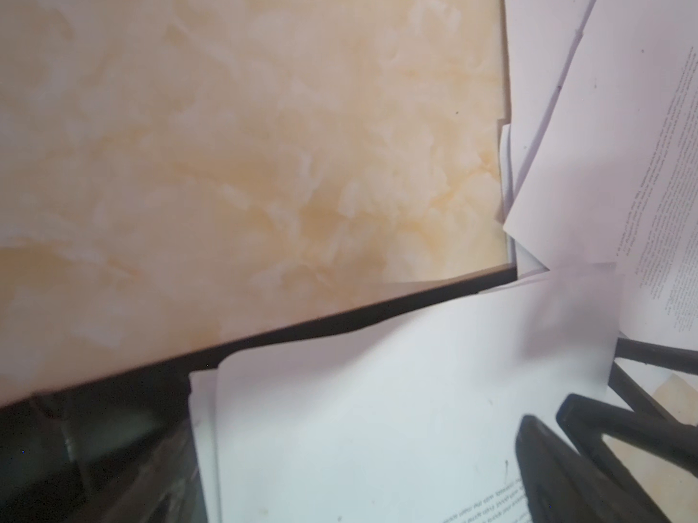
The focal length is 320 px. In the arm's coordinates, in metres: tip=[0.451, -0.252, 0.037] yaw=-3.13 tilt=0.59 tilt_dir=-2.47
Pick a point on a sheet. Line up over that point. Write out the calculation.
Sheet: at (366, 427)
Where the gripper would land: (328, 402)
Offset right in the picture: about 0.016 m
Offset up in the picture: about -0.014 m
Picture right, in the arm's axes = (cos(yaw), sin(yaw)) = (cos(-3.13), sin(-3.13)) = (-1.000, -0.012)
Picture up, in the arm's axes = (-sin(yaw), cos(yaw)) = (0.012, -1.000)
Move = offset right * picture right + offset up * picture up = 0.016 * (-1.000, -0.012) + (-0.014) * (0.012, -1.000) = (-0.016, 0.014) m
New position = tip + move = (0.451, -0.252) + (-0.016, 0.014) = (0.435, -0.238) m
Distance to move = sqrt((-0.016)^2 + 0.014^2) = 0.021 m
Lined up to begin with (within 0.02 m)? 0.021 >= 0.02, so no
